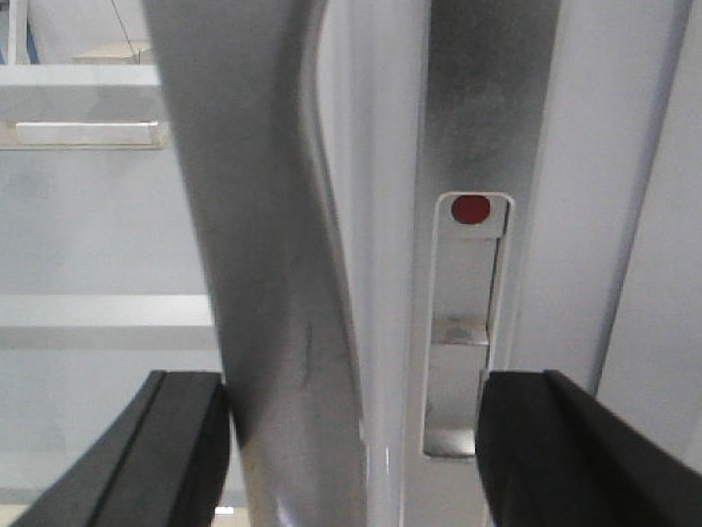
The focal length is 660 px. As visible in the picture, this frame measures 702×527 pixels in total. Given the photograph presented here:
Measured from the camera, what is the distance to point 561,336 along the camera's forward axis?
0.746ft

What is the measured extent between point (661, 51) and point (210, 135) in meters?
0.167

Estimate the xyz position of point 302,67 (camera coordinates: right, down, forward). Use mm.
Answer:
(-5, -21, 69)

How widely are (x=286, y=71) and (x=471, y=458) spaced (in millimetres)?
192

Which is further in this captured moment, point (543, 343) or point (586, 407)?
point (543, 343)

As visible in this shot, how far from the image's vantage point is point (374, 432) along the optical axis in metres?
0.235

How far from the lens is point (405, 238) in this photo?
199 mm

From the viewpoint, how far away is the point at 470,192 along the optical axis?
0.186m

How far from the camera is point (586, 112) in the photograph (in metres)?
0.196

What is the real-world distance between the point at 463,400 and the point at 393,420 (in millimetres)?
26

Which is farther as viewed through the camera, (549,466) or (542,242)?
(542,242)

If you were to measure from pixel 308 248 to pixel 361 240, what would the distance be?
0.129 m

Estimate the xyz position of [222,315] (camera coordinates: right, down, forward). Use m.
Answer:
(-0.017, 0.007, 0.089)

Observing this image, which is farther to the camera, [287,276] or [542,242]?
[542,242]

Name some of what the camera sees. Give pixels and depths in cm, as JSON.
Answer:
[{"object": "handle", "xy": [276, 276], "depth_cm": 8.5}]

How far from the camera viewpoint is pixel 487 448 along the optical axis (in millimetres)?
102

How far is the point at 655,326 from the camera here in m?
0.220

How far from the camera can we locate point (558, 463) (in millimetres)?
84
